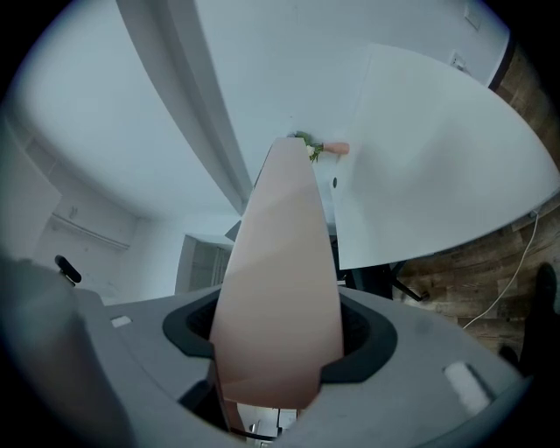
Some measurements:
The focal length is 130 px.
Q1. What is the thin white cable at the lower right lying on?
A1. The wooden floor.

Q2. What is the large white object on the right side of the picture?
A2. It is a white table with a smooth top.

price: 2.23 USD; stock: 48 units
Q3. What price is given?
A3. The price given is 2.23 USD.

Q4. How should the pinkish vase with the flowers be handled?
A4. Grip it gently around its body and keep it upright so that it doesn't tip or break.

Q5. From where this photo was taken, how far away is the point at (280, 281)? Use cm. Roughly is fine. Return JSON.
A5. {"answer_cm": 8}

